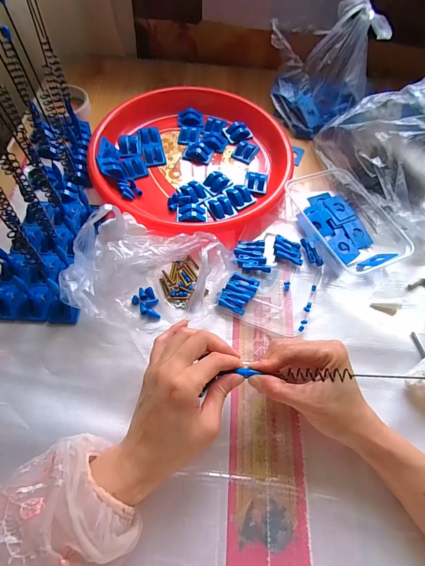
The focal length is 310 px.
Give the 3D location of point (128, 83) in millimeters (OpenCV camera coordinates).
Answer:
(-168, -402, 630)

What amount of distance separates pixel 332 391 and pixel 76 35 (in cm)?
81.1

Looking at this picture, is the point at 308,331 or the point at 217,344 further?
the point at 308,331

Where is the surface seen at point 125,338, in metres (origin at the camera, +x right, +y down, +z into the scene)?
(-0.101, 0.065, 0.367)

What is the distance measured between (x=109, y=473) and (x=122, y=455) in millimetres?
17

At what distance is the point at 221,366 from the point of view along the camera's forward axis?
0.284 meters

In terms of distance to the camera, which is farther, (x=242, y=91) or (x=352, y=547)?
(x=242, y=91)

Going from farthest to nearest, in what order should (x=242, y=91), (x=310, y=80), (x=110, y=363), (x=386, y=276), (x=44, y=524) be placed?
(x=242, y=91)
(x=310, y=80)
(x=386, y=276)
(x=110, y=363)
(x=44, y=524)

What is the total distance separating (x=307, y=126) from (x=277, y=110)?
2.44 inches

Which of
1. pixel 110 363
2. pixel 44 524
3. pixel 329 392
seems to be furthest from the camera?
pixel 110 363

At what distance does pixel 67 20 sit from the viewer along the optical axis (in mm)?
626

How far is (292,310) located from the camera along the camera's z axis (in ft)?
1.287

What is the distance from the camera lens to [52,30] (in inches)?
24.73

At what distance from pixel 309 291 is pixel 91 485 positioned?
30.8 cm

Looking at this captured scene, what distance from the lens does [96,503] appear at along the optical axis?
0.234 m

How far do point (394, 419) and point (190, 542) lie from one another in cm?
24.4

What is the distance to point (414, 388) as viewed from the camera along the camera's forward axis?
355 mm

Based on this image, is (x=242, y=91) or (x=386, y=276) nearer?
(x=386, y=276)

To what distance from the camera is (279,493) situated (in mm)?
300

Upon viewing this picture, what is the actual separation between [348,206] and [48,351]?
447mm

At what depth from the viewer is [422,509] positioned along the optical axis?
10.72 inches

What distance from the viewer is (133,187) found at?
1.537 feet

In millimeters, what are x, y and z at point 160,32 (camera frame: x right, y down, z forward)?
(-105, -504, 632)
